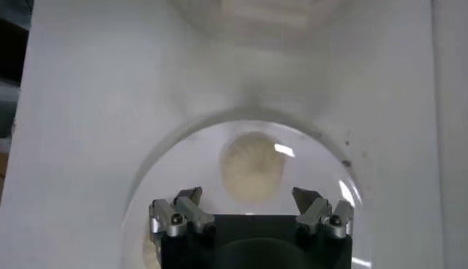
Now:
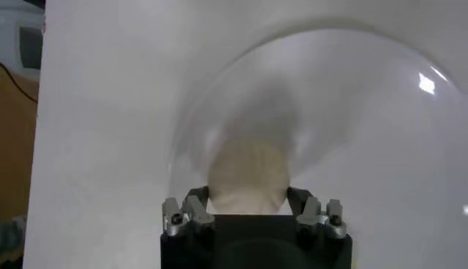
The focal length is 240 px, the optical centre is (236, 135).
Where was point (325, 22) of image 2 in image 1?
[238, 109]
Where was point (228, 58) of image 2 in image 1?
[167, 140]
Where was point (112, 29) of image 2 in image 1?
[71, 124]
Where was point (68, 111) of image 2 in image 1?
[29, 195]
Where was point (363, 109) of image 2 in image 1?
[272, 171]
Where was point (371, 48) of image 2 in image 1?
[269, 129]
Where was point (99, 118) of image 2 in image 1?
[58, 198]
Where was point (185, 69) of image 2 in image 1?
[132, 152]
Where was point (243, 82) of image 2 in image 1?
[177, 161]
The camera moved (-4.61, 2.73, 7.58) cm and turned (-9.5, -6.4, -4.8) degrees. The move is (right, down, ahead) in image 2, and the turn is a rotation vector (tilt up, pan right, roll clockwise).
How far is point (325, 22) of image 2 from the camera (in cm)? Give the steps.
Same point in image 1: (238, 109)
Lens distortion: small
Corrected for the turn = (238, 109) rotated by (9.5, 6.4, 4.8) degrees = (269, 69)
Disparity in x = 269 − 325 = -56 px
Pixels from centre = 269 − 236 = 33 px
Depth = (focal length × move right − pixels from centre × move ahead) ÷ disparity = (240 × (-4.61) − 33 × 7.58) ÷ (-56) = (-1106.4 − 250.14) ÷ (-56) = -1356.54 ÷ (-56) = 24.2 cm
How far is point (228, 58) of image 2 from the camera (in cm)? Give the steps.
Same point in image 1: (167, 140)
Lens distortion: small
Corrected for the turn = (167, 140) rotated by (9.5, 6.4, 4.8) degrees = (196, 96)
Disparity in y = 96 − 58 = 38 px
Pixels from centre = 96 − 135 = -39 px
Depth = (focal length × move down − pixels from centre × move ahead) ÷ disparity = (240 × 2.73 − (-39) × 7.58) ÷ 38 = (655.2 − (-295.62)) ÷ 38 = 950.82 ÷ 38 = 25.0 cm
